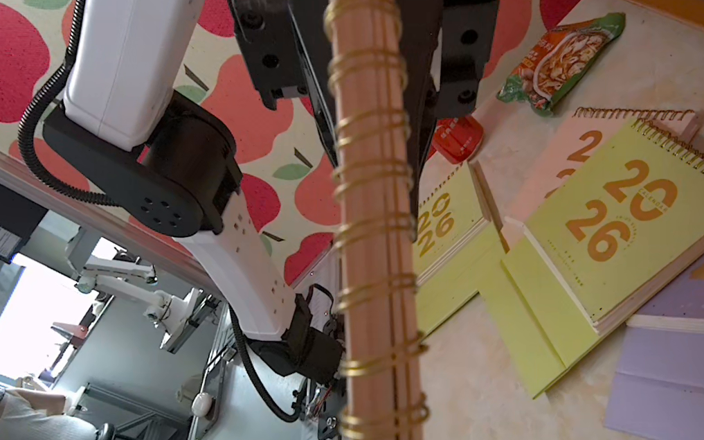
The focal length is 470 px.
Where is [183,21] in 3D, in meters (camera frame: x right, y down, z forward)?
(-0.094, -0.103, 0.284)

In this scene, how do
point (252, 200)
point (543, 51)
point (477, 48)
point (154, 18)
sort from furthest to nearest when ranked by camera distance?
point (252, 200) > point (543, 51) > point (154, 18) > point (477, 48)

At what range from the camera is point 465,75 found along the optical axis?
6.54 inches

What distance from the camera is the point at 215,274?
47.7 centimetres

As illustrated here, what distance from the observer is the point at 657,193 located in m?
0.36

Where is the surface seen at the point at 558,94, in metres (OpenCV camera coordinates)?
(0.254, -0.140, 0.568)

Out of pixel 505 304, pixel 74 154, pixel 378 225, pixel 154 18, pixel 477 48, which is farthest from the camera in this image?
pixel 505 304

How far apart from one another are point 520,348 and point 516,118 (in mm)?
336

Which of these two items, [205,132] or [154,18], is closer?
[154,18]

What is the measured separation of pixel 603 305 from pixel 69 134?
0.40 meters

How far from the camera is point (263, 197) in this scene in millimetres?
907

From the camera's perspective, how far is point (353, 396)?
0.215 ft

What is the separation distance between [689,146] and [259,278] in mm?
407

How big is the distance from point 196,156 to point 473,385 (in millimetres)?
318

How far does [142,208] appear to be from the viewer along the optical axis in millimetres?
378

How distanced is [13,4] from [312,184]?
19.25 inches

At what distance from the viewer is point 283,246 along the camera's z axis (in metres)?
0.97

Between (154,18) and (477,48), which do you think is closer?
(477,48)

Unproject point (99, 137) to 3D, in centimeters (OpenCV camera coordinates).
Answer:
(-17.3, -5.1, 34.1)

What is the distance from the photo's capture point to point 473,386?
1.455 feet

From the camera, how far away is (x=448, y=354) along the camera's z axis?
0.50m

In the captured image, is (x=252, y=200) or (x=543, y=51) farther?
(x=252, y=200)

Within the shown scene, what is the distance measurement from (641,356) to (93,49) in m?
0.41
